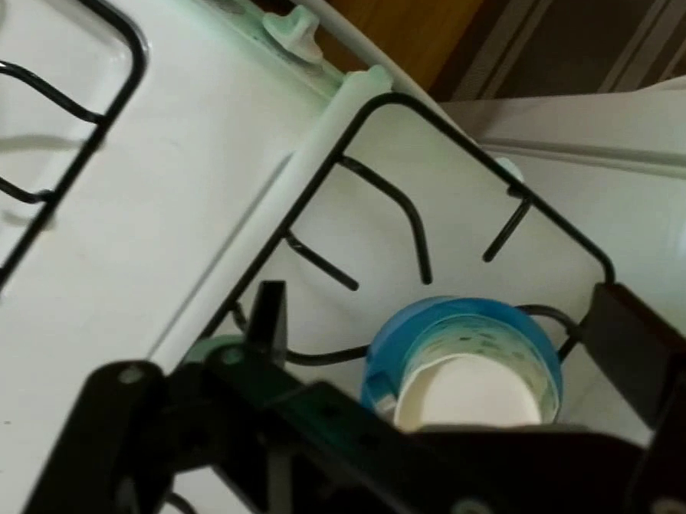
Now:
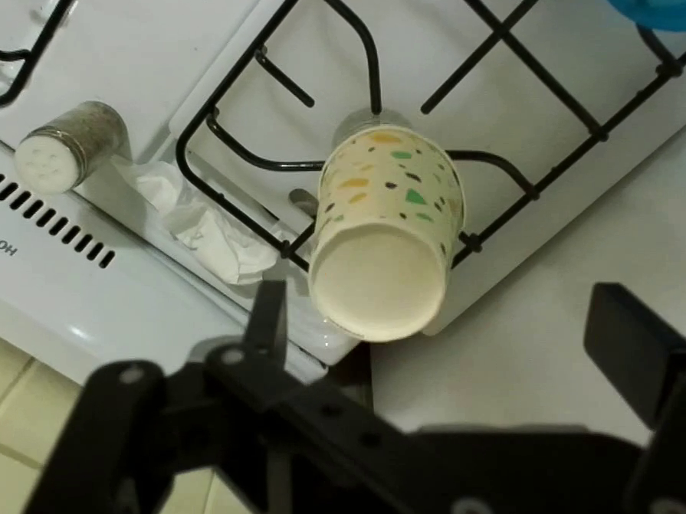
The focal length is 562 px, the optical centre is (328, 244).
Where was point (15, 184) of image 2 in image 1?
out of view
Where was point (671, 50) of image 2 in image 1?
hidden
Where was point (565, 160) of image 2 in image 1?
out of view
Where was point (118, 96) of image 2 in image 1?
out of view
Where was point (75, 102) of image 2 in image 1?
out of view
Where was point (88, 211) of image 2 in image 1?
out of view
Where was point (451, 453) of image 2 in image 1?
on the gripper
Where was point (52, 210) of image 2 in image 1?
out of view
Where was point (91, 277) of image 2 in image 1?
out of view
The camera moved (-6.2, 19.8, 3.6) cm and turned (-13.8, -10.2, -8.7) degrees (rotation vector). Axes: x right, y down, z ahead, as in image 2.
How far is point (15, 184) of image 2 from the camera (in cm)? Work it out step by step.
Match in image 1: out of view, so can't triangulate
Estimated depth: about 43.2 cm
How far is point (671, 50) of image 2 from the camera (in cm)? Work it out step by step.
Match in image 1: hidden, so can't triangulate
Estimated depth: about 38.7 cm
